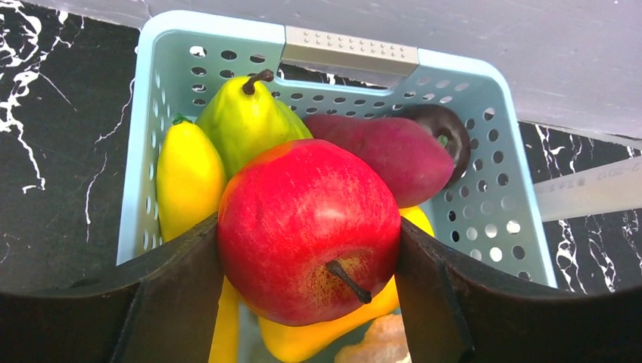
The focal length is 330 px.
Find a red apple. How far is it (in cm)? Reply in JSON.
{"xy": [308, 231], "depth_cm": 10.2}
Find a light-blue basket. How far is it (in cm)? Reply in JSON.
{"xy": [482, 213], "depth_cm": 22.3}
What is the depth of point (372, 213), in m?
0.11
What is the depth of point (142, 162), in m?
0.13
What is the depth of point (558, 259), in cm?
29.4
